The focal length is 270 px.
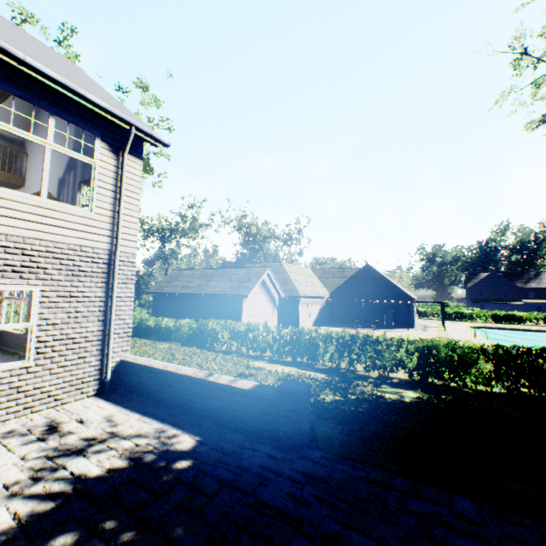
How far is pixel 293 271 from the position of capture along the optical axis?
35.4 m

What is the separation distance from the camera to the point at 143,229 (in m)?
38.5

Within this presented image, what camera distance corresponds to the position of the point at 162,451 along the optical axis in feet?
14.1

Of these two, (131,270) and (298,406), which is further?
(131,270)

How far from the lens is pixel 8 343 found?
1091 cm

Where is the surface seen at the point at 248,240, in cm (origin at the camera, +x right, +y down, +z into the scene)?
(-529, -715, 5944)

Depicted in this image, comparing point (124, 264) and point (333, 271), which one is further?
point (333, 271)

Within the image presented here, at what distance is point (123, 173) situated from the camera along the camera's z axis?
7070 mm

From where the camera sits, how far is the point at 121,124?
7016 mm

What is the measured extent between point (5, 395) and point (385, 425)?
25.6 feet

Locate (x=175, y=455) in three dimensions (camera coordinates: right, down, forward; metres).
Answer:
(-1.51, 2.82, 4.23)

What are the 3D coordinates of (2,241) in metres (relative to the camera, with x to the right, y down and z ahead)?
(-5.10, -0.60, 5.14)

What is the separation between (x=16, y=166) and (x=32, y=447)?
1314 cm

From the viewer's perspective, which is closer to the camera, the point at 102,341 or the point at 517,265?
the point at 102,341

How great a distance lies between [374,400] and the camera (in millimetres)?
8688

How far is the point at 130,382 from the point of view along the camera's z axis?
6785 millimetres

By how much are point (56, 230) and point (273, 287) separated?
18722 mm

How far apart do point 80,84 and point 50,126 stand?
1.86m

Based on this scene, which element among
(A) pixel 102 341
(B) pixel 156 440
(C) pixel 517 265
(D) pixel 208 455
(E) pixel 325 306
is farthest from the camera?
(C) pixel 517 265

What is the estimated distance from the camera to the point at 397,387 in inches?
416

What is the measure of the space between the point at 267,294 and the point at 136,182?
16.4m

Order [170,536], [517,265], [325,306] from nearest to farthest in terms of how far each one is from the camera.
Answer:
[170,536], [325,306], [517,265]

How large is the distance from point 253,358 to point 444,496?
11450 mm
